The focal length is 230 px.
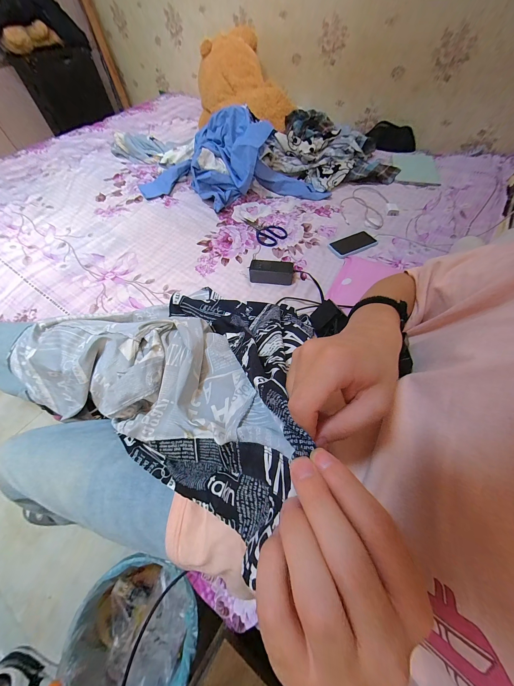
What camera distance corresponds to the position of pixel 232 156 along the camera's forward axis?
2.819ft

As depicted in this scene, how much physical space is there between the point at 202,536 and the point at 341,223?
971 mm

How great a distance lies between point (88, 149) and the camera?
1.17 m

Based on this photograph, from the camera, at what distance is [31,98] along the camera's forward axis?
1.47 meters

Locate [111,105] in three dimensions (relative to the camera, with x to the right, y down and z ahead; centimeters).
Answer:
(-106.9, -174.3, 169.1)

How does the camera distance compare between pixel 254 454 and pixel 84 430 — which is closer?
pixel 254 454

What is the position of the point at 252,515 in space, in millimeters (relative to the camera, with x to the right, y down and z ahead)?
(-5, 165, 220)

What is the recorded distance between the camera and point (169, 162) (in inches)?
40.36

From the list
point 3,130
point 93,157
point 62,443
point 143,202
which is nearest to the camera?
point 62,443

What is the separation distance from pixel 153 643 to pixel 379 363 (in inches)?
29.13

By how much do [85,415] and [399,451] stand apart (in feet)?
1.89

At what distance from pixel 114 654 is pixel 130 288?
802mm

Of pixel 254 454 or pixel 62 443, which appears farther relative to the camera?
pixel 62 443

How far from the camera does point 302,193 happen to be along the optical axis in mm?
955

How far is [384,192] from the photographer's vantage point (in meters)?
0.97

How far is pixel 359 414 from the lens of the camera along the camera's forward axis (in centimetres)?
17.1

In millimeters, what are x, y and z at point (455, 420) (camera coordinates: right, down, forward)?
(174, 68, 202)

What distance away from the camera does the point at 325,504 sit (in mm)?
117

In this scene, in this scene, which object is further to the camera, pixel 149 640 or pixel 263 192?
pixel 263 192

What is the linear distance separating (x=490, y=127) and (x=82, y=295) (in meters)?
1.79

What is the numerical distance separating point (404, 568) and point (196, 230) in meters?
0.95

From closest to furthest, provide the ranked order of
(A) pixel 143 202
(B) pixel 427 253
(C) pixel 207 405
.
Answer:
(C) pixel 207 405 → (B) pixel 427 253 → (A) pixel 143 202

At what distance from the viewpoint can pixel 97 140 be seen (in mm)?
1225
